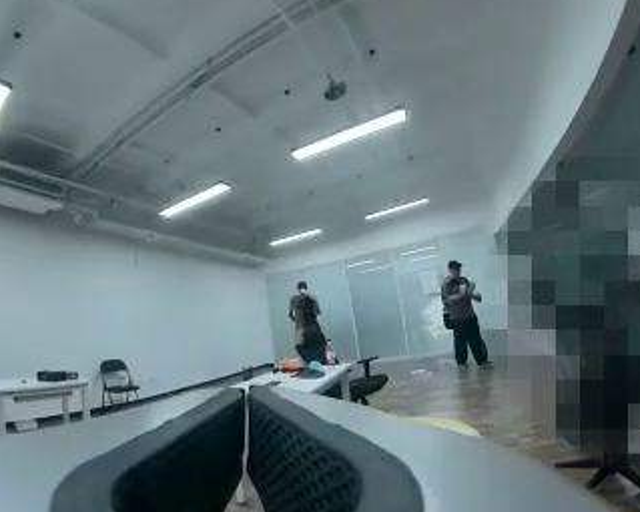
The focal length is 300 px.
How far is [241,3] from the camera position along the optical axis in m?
1.898

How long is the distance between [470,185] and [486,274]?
1894 millimetres

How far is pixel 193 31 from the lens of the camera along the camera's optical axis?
2007mm

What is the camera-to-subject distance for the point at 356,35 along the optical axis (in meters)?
2.707

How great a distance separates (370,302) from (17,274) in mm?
6606

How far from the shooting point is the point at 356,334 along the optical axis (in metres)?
6.910

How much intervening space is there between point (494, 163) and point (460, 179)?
1748mm

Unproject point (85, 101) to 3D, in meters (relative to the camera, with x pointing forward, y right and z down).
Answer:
(2.262, -2.328, -1.598)

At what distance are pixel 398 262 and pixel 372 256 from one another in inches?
23.60

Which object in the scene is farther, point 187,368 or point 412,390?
point 187,368

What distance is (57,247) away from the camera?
3.389m

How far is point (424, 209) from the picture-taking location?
6.819 meters

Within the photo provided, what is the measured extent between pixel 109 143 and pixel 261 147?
7.442 feet

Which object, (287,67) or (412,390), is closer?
(287,67)

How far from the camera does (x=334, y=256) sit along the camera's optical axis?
7.375m

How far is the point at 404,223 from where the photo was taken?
6.948 m

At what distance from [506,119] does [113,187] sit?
5.858 m

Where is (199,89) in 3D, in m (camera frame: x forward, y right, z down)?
(2.588, -1.138, -1.669)

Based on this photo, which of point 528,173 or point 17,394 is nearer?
point 17,394

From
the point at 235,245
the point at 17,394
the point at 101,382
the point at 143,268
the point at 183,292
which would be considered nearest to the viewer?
the point at 17,394

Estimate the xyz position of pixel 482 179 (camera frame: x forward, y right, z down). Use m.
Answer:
(6.026, 3.381, -1.499)

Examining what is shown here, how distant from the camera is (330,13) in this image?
233.7 centimetres

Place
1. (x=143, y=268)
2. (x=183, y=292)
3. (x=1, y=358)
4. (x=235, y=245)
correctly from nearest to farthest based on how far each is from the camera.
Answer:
1. (x=1, y=358)
2. (x=143, y=268)
3. (x=183, y=292)
4. (x=235, y=245)
